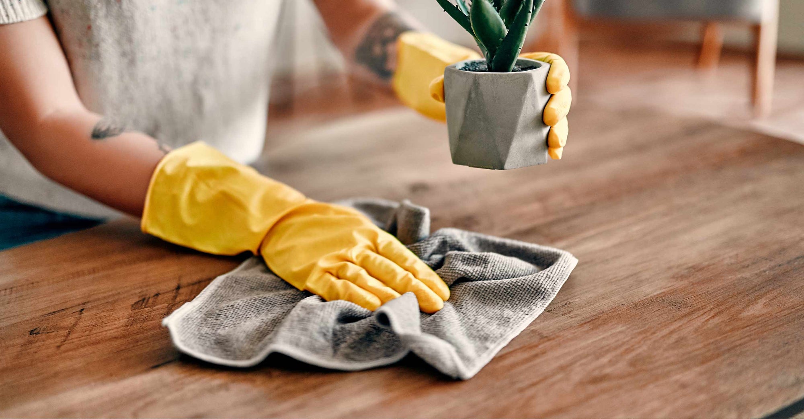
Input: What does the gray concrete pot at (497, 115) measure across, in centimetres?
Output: 11.6 centimetres.
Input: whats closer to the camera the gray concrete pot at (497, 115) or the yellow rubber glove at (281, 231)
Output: The gray concrete pot.
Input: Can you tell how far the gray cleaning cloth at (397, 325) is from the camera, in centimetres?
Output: 71.0 centimetres.
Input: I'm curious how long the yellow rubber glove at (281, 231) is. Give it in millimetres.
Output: 331 millimetres.
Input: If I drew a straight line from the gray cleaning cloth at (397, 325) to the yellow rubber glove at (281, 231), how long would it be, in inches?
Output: 9.3 inches.
